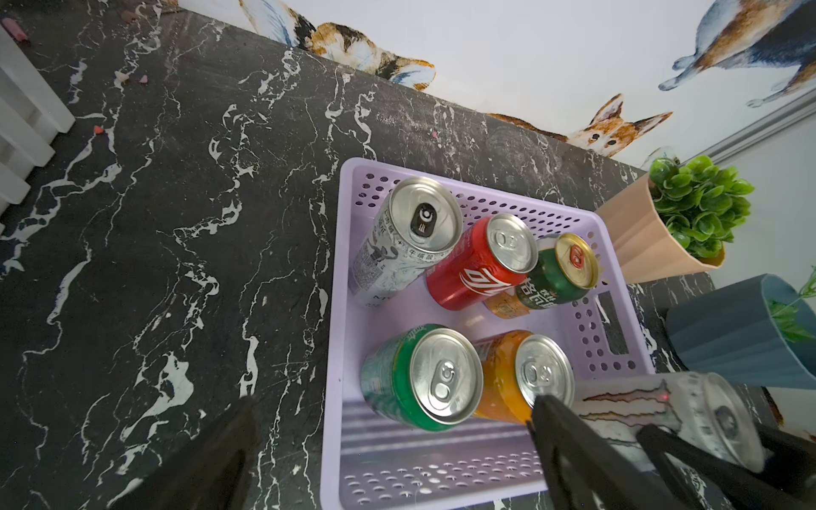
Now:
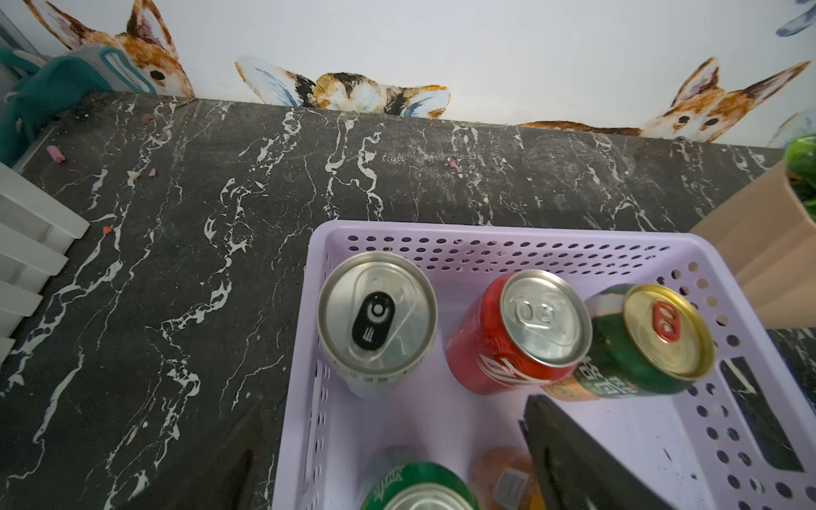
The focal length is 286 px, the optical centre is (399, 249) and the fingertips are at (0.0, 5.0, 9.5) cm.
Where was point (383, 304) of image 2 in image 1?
[429, 211]
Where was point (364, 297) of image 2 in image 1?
[417, 205]
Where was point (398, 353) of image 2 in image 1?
[437, 242]
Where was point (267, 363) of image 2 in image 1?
[280, 274]
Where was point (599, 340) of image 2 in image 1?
[538, 265]
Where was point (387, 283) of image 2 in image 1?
[430, 200]
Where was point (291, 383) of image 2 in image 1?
[335, 276]
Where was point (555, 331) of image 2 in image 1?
[517, 253]
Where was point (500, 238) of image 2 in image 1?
[477, 195]
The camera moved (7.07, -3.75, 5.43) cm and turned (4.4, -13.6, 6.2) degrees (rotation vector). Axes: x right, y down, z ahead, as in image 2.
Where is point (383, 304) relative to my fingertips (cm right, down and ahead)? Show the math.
Match in image 1: (429, 211)
Lens distortion: small
Corrected for the turn = (429, 211) rotated by (-4.4, 13.6, -6.2) degrees = (497, 225)
Shift in x = 497 - 383 = 114 px
Pixels from centre = 497 - 399 = 98 px
Depth = (focal length * move right - pixels from centre * move ahead) / shift = (286 * 7.07 - 98 * 5.43) / 114 = (2022.02 - 532.14) / 114 = 1489.88 / 114 = 13.1 cm
Right of the camera = (x - centre x) * depth / focal length = (383 - 399) * 13.1 / 286 = -0.7 cm
Down from the camera = (y - centre y) * depth / focal length = (304 - 249) * 13.1 / 286 = 2.5 cm
From the fingertips = (right, down, depth) - fingertips = (-0.7, 2.5, 13.1) - (0.0, 5.0, 9.5) = (-0.7, -2.5, 3.6) cm
Between the fingers? no
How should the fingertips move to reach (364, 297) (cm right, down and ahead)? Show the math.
Match in image 1: (417, 205)
Lens distortion: small
Corrected for the turn = (417, 205) rotated by (-4.4, 13.6, -6.2) degrees = (483, 220)
Shift in x = 483 - 364 = 119 px
Pixels from centre = 483 - 399 = 84 px
Depth = (focal length * move right - pixels from centre * move ahead) / shift = (286 * 7.07 - 84 * 5.43) / 119 = (2022.02 - 456.12) / 119 = 1565.9 / 119 = 13.2 cm
Right of the camera = (x - centre x) * depth / focal length = (364 - 399) * 13.2 / 286 = -1.6 cm
Down from the camera = (y - centre y) * depth / focal length = (297 - 249) * 13.2 / 286 = 2.2 cm
From the fingertips = (right, down, depth) - fingertips = (-1.6, 2.2, 13.2) - (0.0, 5.0, 9.5) = (-1.6, -2.8, 3.7) cm
Between the fingers? no
